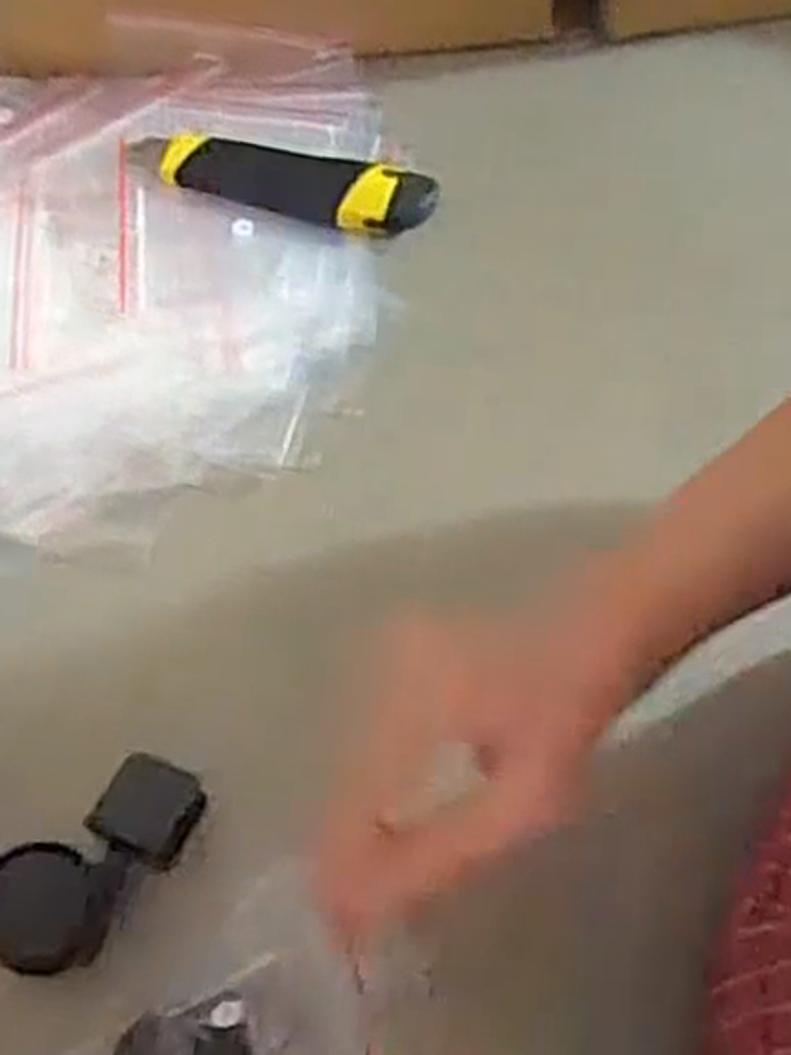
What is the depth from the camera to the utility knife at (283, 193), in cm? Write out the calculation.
Opposite edges: (128, 160), (435, 209)
Actual size parallel to the image plane ≈ 15.9 cm
Size in the image = sqrt((435 - 128)^2 + (209 - 160)^2) = 311 px
Focal length ≈ 1270 px
Depth = focal length * actual size / size in the image = 1270 * 15.9 / 311 = 64.9 cm
